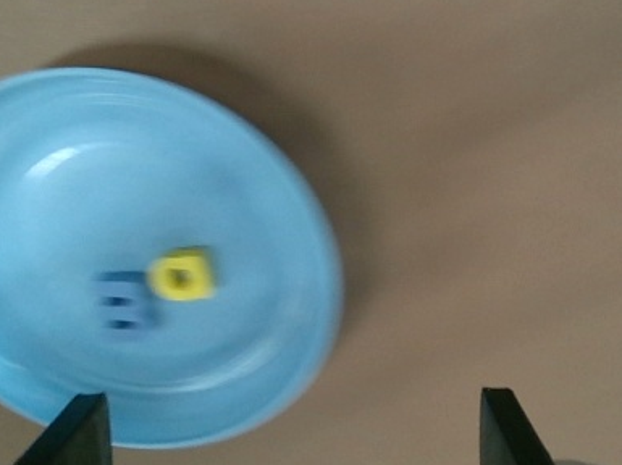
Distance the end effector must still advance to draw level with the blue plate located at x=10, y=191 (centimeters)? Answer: 12.1
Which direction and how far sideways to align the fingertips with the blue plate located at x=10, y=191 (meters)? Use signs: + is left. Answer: 0.138
